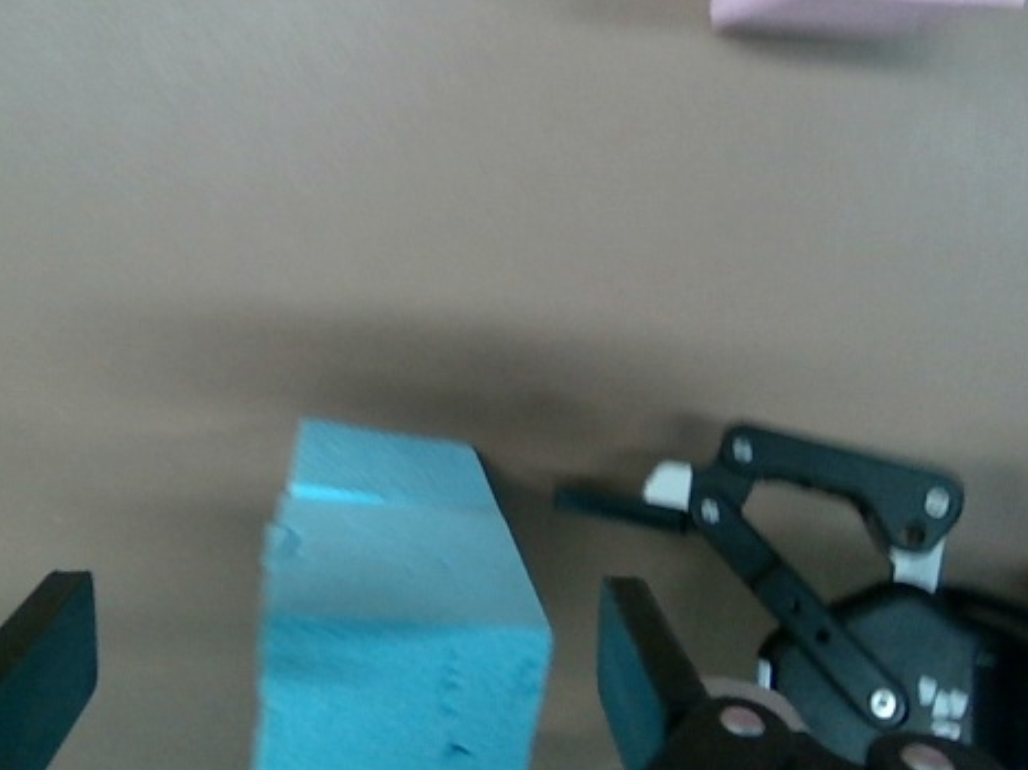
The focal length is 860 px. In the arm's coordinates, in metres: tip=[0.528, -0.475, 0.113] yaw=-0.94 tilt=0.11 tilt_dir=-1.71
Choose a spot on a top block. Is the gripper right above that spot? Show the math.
Top block: pixel (393, 618)
Spot straight below the gripper: (342, 397)
Gap right in the image ≈ 0.009 m
Gap up in the image ≈ -0.009 m
Image right, in the arm's axes = (cos(yaw), sin(yaw)) = (cos(-0.94), sin(-0.94)) = (0.590, -0.808)
Image up, in the arm's axes = (-sin(yaw), cos(yaw)) = (0.808, 0.590)
Move = gap right × image right + gap up × image up = 0.009 × (0.590, -0.808) + (-0.009) × (0.808, 0.590) = (-0.002, -0.013) m
New position = tip + move = (0.528, -0.475) + (-0.002, -0.013) = (0.526, -0.488) m
Distance to move = √((-0.002)² + (-0.013)²) = 0.013 m
Lined up (within 0.02 m)? 0.013 < 0.02, so yes
